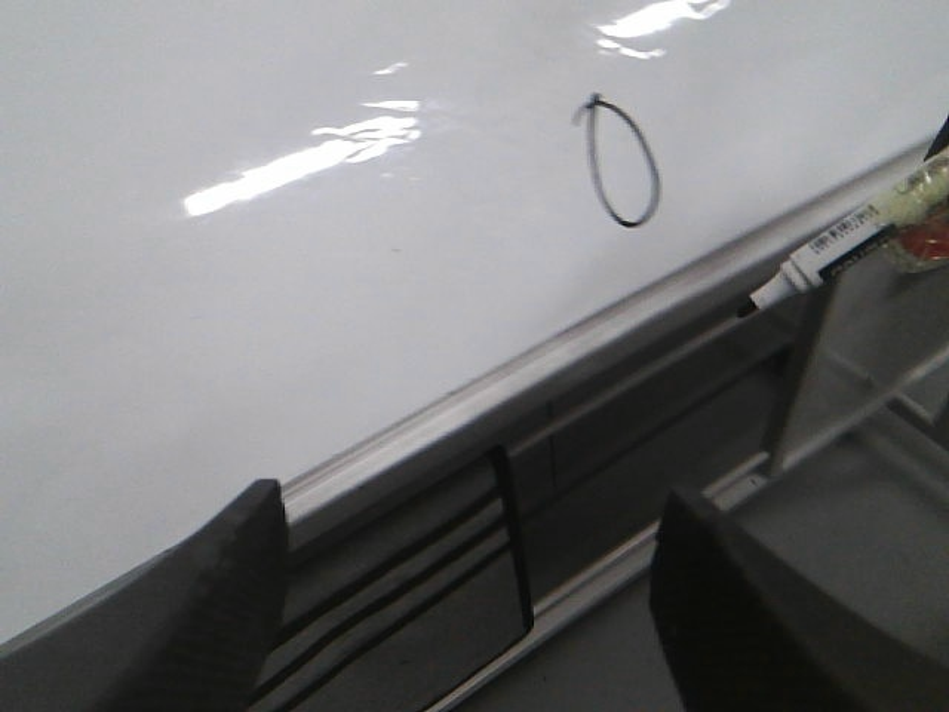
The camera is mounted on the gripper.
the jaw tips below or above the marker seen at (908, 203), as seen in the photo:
below
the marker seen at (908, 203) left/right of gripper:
right
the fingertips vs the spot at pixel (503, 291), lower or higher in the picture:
lower
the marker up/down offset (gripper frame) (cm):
up 2.5
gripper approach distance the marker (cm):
13.9
